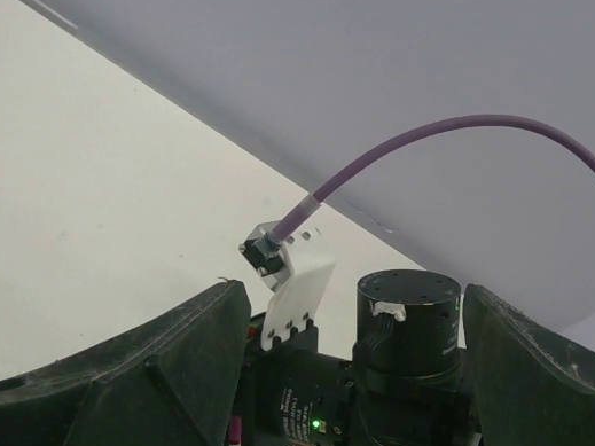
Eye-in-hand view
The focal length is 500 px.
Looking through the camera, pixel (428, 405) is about 25 cm away.
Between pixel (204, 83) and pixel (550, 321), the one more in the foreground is pixel (204, 83).
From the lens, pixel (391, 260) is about 75 cm away.
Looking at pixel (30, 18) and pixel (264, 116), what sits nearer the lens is pixel (30, 18).
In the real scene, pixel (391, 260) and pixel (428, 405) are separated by 51 cm, point to point.
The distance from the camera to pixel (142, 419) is 9 cm.
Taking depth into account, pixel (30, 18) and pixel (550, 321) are 96 cm apart.
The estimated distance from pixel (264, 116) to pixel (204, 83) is 9 cm.
